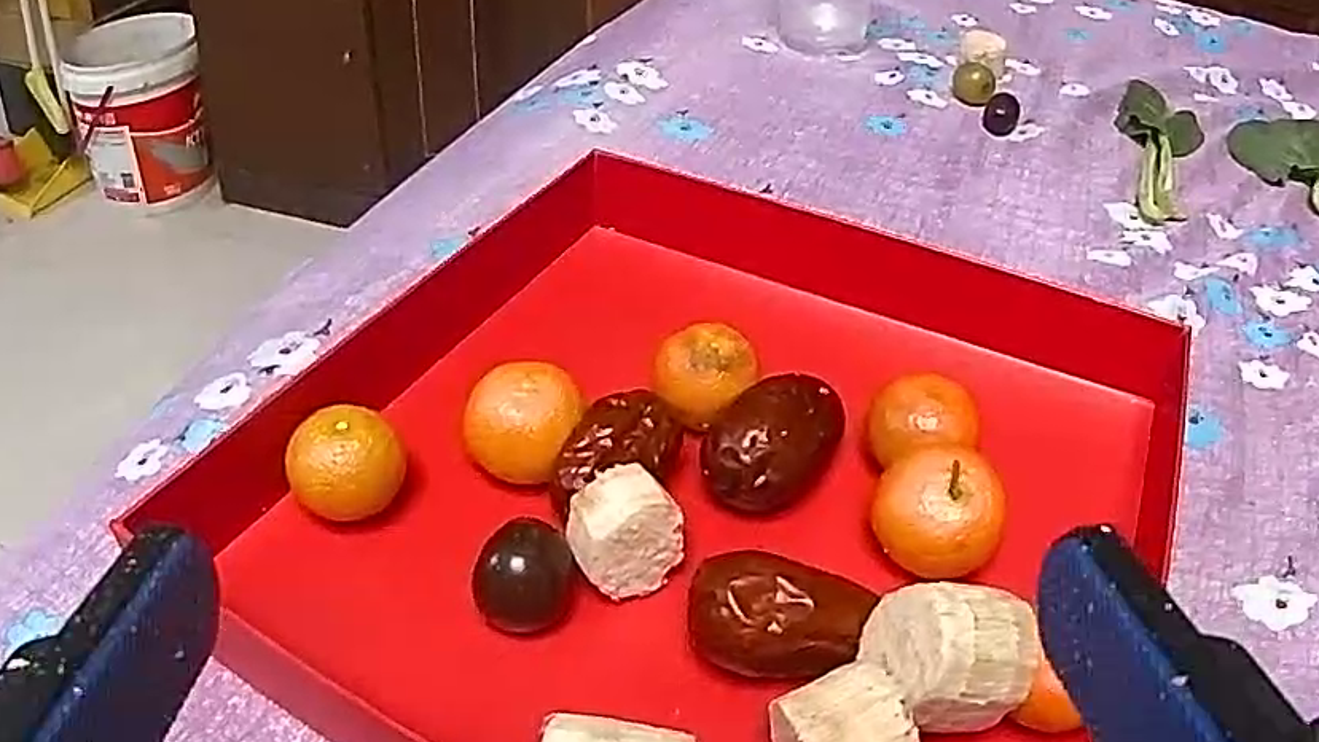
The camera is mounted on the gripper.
Query: If an outpainting tool extended the scene outward past the pale chunk, away from the dark plum, which border would grow, left or right?
(A) left
(B) right
Result: (B) right
Query: If the pale chunk were shoved straight toward the dark plum, which way would it slide in the camera's view, left or right?
(A) right
(B) left
Result: (B) left
Query: Scanning this photo from bottom to top, which of the pale chunk or the dark plum do you reach last?
(A) the dark plum
(B) the pale chunk
Result: (B) the pale chunk
